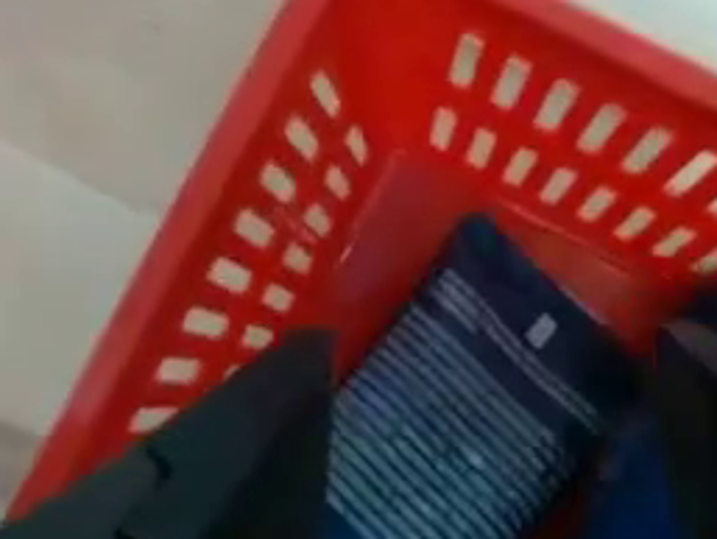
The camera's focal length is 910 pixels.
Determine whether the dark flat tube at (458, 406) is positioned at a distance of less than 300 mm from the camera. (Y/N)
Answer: Y.
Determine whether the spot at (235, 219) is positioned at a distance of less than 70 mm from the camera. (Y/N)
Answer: N.
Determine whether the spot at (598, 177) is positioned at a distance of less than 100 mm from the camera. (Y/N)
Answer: N.
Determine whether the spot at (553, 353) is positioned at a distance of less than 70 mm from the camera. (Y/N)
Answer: N.
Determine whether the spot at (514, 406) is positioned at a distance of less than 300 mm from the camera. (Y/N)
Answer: Y.
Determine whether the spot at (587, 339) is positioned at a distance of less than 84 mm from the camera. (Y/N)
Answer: N.
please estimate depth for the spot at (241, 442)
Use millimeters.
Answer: Somewhere near 76 mm.
